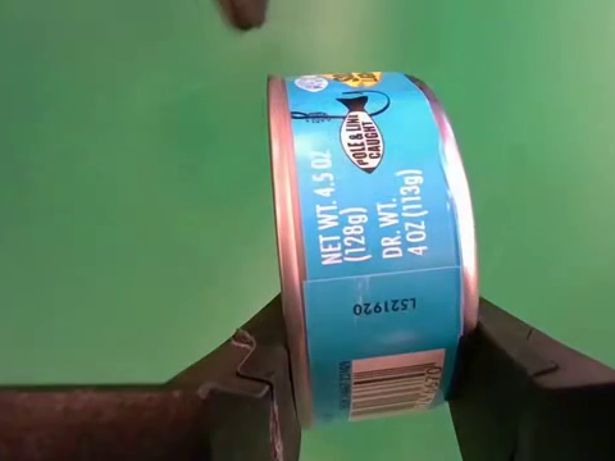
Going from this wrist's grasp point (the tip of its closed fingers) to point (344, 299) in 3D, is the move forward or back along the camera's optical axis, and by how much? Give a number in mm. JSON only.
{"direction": "back", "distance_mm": 40}

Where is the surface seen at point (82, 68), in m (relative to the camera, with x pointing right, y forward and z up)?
(-0.139, 0.267, 0.101)

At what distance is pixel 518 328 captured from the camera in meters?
0.07

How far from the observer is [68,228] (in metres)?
0.23

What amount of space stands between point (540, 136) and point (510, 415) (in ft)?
0.71

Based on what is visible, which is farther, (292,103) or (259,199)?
(259,199)

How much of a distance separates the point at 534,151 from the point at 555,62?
0.07 m

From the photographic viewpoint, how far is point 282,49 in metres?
0.27

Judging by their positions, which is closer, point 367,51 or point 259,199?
point 259,199

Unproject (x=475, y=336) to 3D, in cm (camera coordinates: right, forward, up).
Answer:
(3.1, 7.4, -1.9)

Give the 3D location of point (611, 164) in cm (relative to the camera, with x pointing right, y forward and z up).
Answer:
(17.4, 22.4, 3.8)

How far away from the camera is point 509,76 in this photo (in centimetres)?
24.9

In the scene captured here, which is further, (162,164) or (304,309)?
(162,164)

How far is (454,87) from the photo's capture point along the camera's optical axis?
248 mm

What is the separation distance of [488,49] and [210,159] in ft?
0.62

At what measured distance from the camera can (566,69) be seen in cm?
24.9

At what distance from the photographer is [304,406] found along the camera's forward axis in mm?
78

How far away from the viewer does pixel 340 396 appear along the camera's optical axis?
0.251ft

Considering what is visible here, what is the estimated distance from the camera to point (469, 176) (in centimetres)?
22.6

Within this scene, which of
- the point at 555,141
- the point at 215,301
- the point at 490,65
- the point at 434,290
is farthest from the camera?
the point at 490,65

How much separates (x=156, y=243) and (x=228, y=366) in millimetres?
173

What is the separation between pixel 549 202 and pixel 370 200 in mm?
193

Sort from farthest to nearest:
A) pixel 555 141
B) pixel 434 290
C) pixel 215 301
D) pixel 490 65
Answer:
pixel 490 65 → pixel 555 141 → pixel 215 301 → pixel 434 290

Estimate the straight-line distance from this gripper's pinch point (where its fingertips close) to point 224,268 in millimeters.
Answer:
124

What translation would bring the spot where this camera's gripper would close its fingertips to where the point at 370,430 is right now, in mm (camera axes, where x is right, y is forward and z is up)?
(9, 77, -72)

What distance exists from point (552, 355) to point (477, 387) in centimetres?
1.7

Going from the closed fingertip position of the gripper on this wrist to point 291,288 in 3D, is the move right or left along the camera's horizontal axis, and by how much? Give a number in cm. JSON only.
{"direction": "left", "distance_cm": 2.2}
